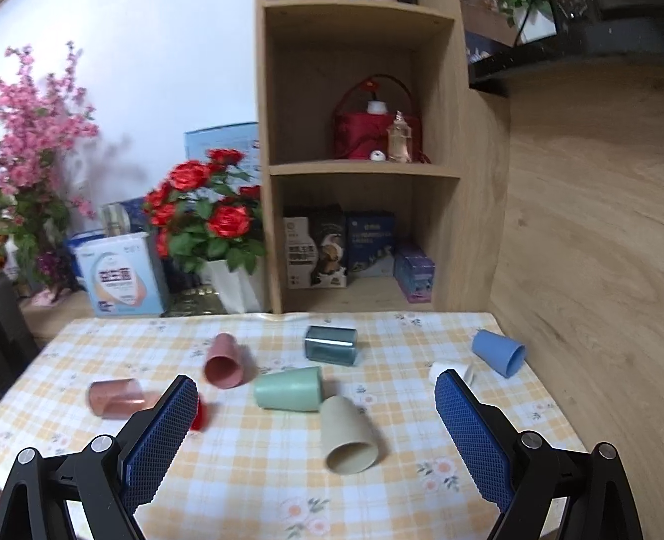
Say the depth of the blue cup at pixel <498, 352>.
0.517 meters
the depth at the shelf at pixel <358, 167>?
0.604 meters
How far does the teal cup at pixel <331, 345> lie from the point of view of this shot?
0.560 meters
Looking at this photo, what's the depth of the beige cup at pixel <349, 436>?
0.343 meters
At what distance from the camera does the white pot at pixel <238, 283> appear?
0.691 meters
Need depth of the worktop at pixel <229, 468> from the camera.
0.351 meters
Which is closer to the camera if you compare the surface at <262, 166> and the surface at <160, 521>?
the surface at <160, 521>
How far away from the viewer does the surface at <403, 164> sit?
0.612 meters
